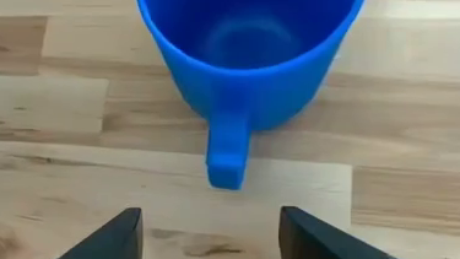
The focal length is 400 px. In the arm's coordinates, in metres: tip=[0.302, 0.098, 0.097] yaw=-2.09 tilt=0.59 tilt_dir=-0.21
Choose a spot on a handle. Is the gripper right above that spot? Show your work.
Handle: at (228, 152)
Spot straight below the gripper: (240, 231)
Offset right in the picture ≈ 0.001 m
Offset up in the picture ≈ 0.028 m
Picture right, in the arm's axes = (cos(yaw), sin(yaw)) = (cos(-2.09), sin(-2.09)) = (-0.496, -0.868)
Picture up, in the arm's axes = (-sin(yaw), cos(yaw)) = (0.868, -0.496)
Move = offset right × picture right + offset up × picture up = 0.001 × (-0.496, -0.868) + 0.028 × (0.868, -0.496) = (0.024, -0.015) m
Target = tip + move = (0.302, 0.098) + (0.024, -0.015) = (0.326, 0.083) m
Length of the move = √(0.024² + (-0.015)²) = 0.028 m
Lined up (within 0.02 m)? 0.028 ≥ 0.02, so no
